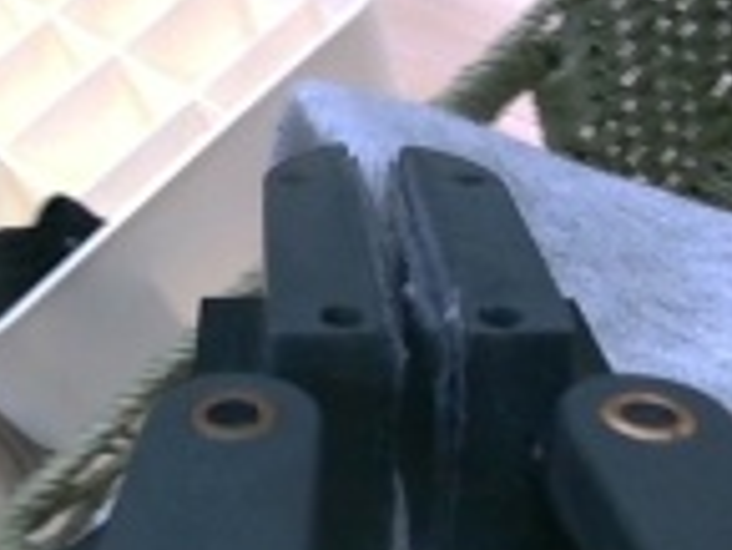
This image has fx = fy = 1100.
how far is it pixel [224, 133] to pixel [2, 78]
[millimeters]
175 millimeters
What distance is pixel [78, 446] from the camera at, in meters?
0.224 meters
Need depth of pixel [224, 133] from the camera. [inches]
13.4 inches
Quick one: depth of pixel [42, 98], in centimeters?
47.9 centimeters
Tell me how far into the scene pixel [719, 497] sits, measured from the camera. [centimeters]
6.4 centimeters
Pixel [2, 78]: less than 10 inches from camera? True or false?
false
